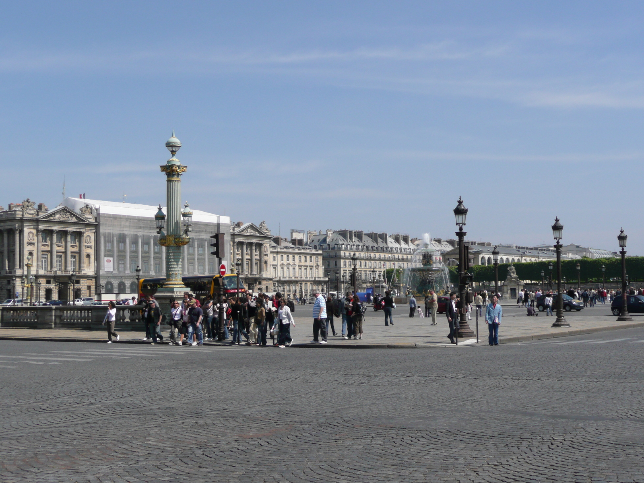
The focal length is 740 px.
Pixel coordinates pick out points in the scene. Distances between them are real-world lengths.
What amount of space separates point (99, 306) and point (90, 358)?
16.2 metres

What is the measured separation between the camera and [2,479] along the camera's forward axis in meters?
6.71

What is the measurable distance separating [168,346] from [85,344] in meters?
3.58

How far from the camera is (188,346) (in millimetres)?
25328

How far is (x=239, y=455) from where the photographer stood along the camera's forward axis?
7488 millimetres

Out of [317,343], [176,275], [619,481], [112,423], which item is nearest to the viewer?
[619,481]

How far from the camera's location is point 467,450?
755 centimetres

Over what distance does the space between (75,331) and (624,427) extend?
3094 centimetres

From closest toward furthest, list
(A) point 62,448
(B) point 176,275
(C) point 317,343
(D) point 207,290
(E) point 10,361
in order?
(A) point 62,448 → (E) point 10,361 → (C) point 317,343 → (B) point 176,275 → (D) point 207,290

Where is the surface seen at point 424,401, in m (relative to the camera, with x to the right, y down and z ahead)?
(1.51, 2.36, 10.93)

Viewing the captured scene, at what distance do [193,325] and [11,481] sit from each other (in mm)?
19637

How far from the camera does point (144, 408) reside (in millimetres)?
10633

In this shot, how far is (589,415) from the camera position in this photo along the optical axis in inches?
370

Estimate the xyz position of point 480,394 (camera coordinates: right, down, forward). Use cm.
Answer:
(247, 238, 1151)

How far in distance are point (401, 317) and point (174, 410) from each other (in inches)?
1506

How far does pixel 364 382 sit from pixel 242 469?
265 inches

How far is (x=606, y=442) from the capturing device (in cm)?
779

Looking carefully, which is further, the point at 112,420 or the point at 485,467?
the point at 112,420

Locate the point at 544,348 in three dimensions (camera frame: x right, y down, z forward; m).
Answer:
(6.22, 3.00, 20.66)

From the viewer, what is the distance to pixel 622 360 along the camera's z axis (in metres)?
16.7

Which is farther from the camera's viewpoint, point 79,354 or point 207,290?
point 207,290

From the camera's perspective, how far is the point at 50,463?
7.31m

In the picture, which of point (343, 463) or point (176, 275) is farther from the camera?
point (176, 275)
